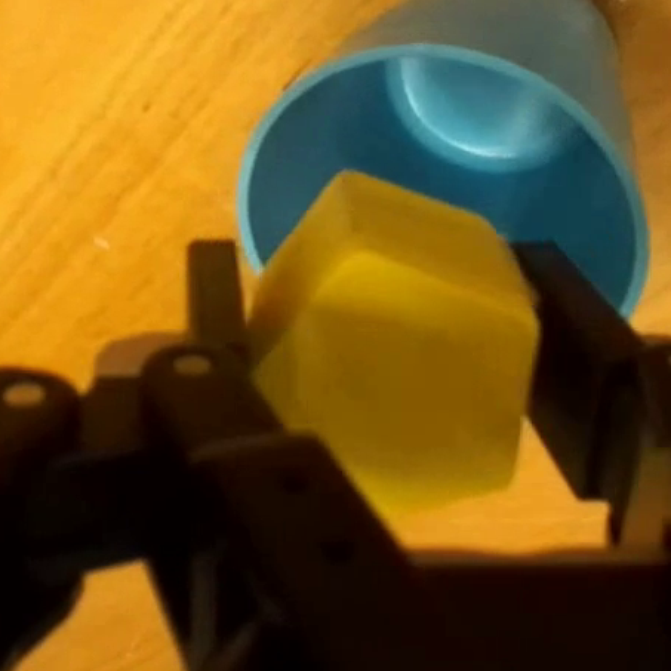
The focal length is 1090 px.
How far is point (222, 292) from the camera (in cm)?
14.5
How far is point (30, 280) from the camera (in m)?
0.38
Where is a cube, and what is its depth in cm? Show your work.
Location: (403, 365)
Edge pixels: (290, 233), (517, 446)
Size in pixels = √((517 - 290)² + (446 - 233)²) = 311 px
Physical size ≈ 4.4 cm
Distance = focal length · physical size / size in pixels = 1090 · 4.4 / 311 = 15.4 cm
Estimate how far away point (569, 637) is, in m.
0.09
